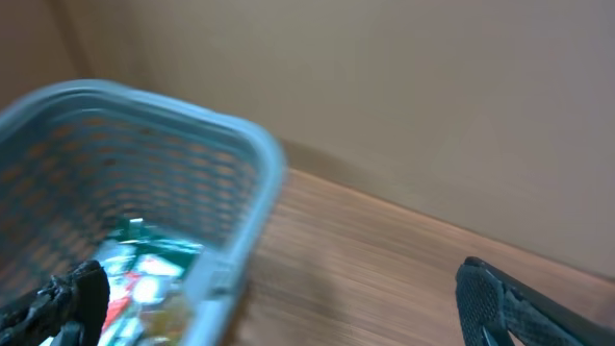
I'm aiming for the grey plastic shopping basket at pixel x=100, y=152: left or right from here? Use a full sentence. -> From the hand's current position, the grey plastic shopping basket is to the left.
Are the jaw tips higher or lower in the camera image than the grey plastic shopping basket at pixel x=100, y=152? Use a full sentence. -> In the camera image, the jaw tips appear lower than the grey plastic shopping basket at pixel x=100, y=152.
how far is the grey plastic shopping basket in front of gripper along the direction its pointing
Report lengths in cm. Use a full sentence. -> For the fingertips to be even with the grey plastic shopping basket, the arm must advance 31.8 centimetres.
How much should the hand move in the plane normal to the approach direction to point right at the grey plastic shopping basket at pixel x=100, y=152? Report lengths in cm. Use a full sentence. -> The in-plane displacement from the gripper axis to the grey plastic shopping basket at pixel x=100, y=152 amounts to 23.3 centimetres left and 10.9 centimetres down.
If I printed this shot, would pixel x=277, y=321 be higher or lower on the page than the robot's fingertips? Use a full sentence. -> In the shot, pixel x=277, y=321 appears lower than the robot's fingertips.
